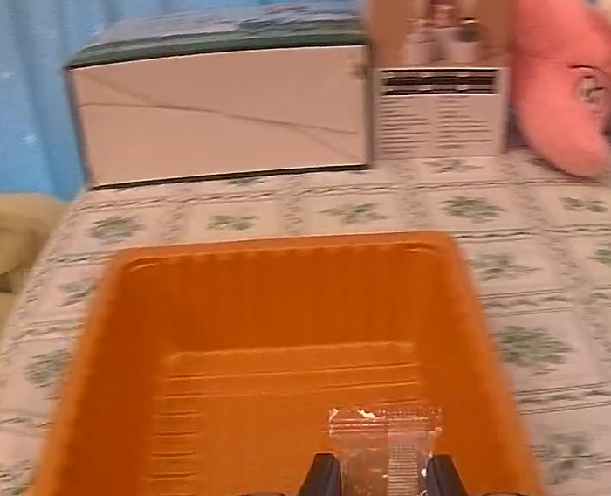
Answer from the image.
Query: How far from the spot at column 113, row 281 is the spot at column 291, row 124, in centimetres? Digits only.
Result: 27.2
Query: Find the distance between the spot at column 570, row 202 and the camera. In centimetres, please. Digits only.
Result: 54.5
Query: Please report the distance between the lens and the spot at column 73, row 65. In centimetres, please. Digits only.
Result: 55.4
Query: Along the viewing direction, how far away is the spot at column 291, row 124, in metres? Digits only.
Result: 0.592
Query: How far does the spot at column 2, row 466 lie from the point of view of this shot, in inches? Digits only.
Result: 13.3
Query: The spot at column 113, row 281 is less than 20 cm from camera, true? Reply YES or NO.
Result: NO
